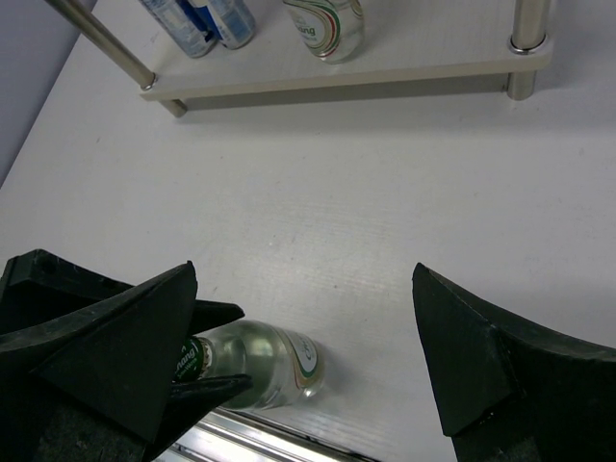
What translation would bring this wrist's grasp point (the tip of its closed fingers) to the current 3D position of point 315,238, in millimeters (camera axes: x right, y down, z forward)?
(5, -9, 259)

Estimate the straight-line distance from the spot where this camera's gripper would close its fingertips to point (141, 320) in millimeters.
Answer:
62

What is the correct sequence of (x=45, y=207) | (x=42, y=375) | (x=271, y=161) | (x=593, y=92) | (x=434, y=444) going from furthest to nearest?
1. (x=45, y=207)
2. (x=271, y=161)
3. (x=593, y=92)
4. (x=434, y=444)
5. (x=42, y=375)

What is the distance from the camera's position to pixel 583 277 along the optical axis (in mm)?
301

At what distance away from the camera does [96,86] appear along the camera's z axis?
2.281 feet

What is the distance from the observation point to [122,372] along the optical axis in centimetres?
9.6

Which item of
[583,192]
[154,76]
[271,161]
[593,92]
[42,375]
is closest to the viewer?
[42,375]

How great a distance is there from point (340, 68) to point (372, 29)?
0.055 metres

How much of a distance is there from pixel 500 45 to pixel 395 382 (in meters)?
0.310

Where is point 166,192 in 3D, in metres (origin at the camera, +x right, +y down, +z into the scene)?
(-0.206, -0.050, 0.521)

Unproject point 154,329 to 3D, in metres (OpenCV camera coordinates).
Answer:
(-0.049, 0.030, 0.114)

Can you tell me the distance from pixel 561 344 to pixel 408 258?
0.291 meters

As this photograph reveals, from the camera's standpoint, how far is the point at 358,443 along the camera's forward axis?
0.322 meters

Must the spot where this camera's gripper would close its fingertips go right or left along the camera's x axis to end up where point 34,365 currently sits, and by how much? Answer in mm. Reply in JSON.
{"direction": "left", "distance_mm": 45}

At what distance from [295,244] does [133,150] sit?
1.119 feet

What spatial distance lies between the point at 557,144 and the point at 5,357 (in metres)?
0.405

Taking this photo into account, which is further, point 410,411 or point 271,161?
point 271,161

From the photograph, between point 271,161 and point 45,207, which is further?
point 45,207

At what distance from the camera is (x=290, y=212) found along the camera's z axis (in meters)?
0.431

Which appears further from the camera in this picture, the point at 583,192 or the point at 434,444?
the point at 583,192

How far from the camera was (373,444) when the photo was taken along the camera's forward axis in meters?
0.318

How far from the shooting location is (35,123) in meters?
0.737

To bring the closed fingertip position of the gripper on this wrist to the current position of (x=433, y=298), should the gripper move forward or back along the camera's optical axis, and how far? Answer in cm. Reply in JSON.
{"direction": "back", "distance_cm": 2.7}

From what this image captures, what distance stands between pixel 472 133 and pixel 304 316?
0.250 metres

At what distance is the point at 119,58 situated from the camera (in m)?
0.469

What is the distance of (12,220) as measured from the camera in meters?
0.647

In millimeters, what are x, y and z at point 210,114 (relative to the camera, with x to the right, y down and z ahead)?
(-152, -166, 544)
